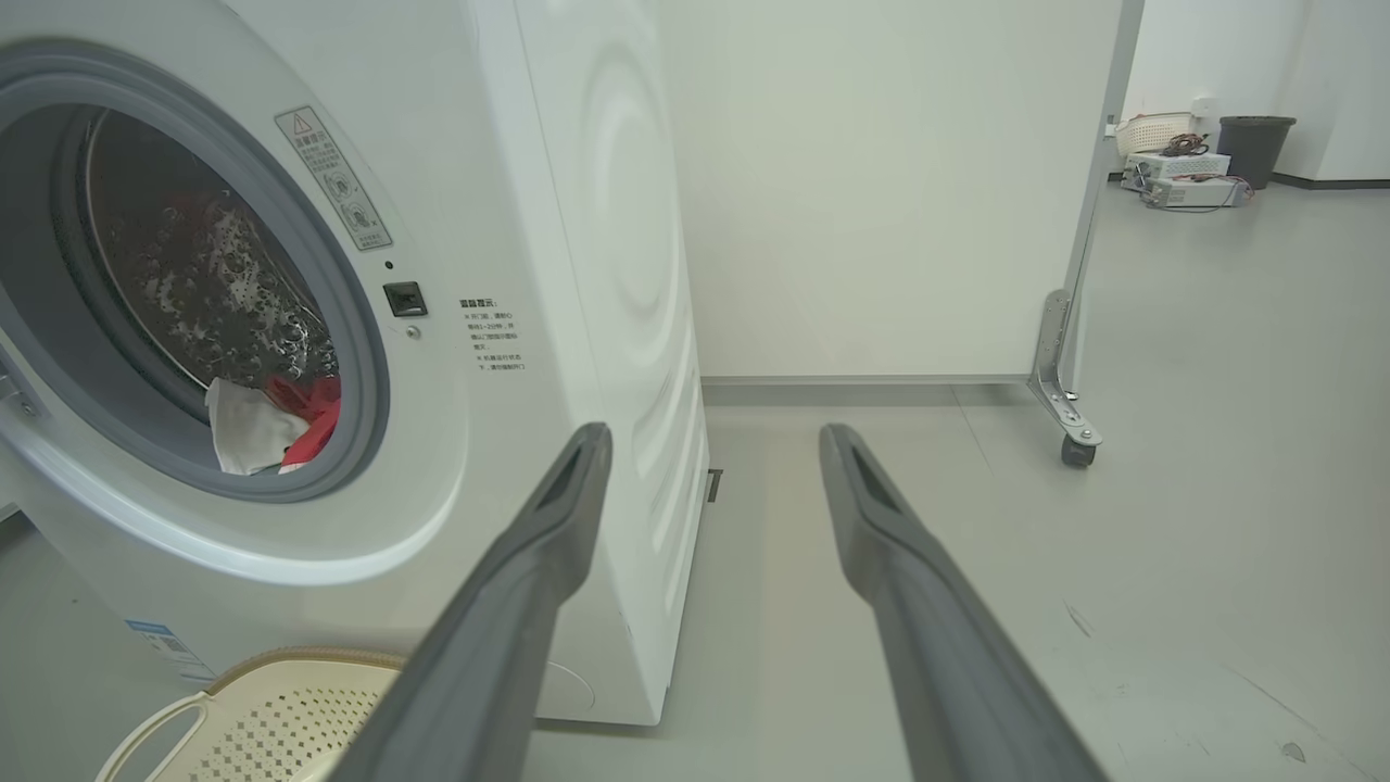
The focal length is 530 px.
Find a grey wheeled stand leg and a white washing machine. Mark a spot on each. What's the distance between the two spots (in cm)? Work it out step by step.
Grey wheeled stand leg: pixel (1083, 438), depth ≈ 82.3 cm
White washing machine: pixel (388, 161), depth ≈ 27.8 cm
Gap in the image plane ≈ 79.7 cm
Depth gap = 82.3 − 27.8 = 54.5 cm
Distance = √(gap in the image plane² + depth gap²) = √(79.7² + 54.5²) = 96.6 cm
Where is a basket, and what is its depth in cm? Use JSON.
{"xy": [287, 704], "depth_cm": 53.2}
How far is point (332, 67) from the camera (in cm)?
26.1
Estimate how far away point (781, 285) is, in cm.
94.6
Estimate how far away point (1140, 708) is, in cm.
52.2
